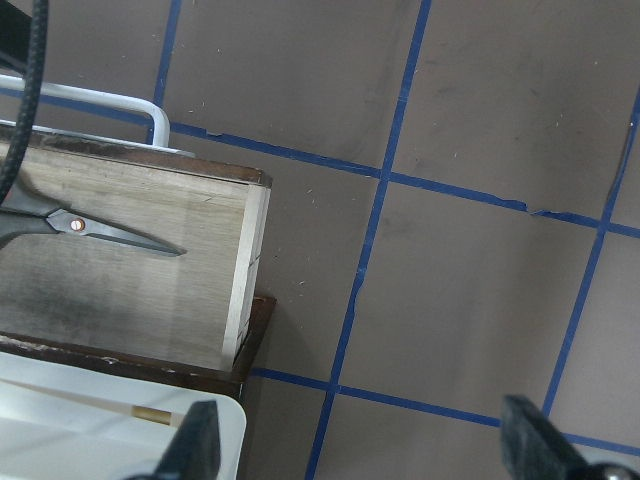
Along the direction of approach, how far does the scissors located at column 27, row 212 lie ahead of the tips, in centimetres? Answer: Roughly 17.7 cm.
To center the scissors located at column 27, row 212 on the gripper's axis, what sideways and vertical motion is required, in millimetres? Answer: Left 225 mm and up 60 mm.
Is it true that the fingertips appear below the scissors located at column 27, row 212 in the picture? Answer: Yes.
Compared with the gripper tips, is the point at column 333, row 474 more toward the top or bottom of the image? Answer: Bottom.
